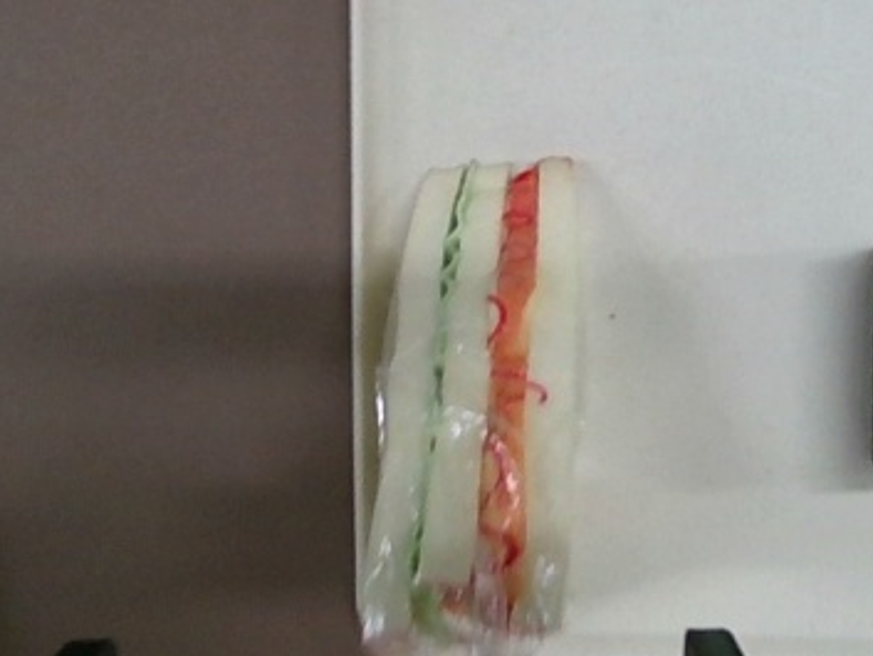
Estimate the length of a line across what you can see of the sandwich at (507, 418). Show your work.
True size: about 5.2 cm
Endpoints: (379, 407), (577, 424)
Size in pixels = sqrt((577 - 379)^2 + (424 - 407)^2) = 199 px
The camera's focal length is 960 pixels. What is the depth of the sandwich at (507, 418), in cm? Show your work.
Distance = focal length * true size / size in pixels = 960 * 5.2 / 199 = 25.1 cm
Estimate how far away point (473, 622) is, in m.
0.22
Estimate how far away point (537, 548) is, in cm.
22.8
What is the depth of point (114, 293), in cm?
31.7
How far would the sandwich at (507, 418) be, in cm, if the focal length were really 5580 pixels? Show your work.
Distance = focal length * true size / size in pixels = 5580 * 5.2 / 199 = 145.8 cm
